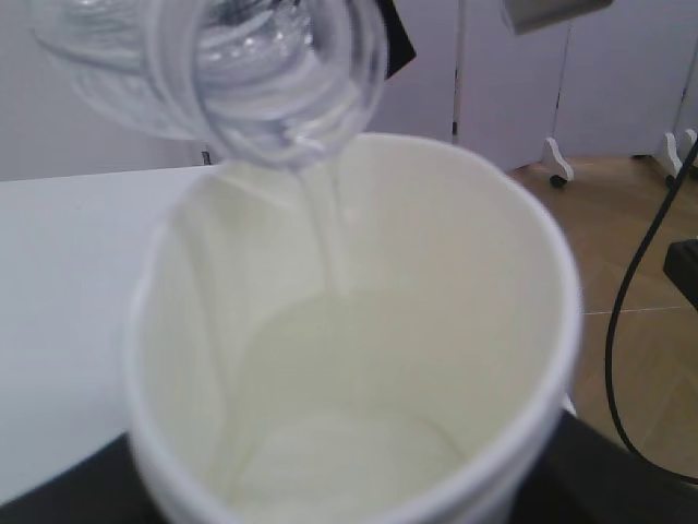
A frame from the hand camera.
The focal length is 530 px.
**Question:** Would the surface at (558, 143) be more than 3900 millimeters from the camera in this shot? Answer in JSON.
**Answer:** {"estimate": false}

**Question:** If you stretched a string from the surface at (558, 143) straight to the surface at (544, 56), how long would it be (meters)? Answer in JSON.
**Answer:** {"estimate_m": 0.373}

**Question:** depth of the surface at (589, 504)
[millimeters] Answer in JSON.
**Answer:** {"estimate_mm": 63}

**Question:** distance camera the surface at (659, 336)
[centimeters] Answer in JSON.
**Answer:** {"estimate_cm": 134.9}

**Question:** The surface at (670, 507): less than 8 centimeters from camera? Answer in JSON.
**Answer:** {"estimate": true}

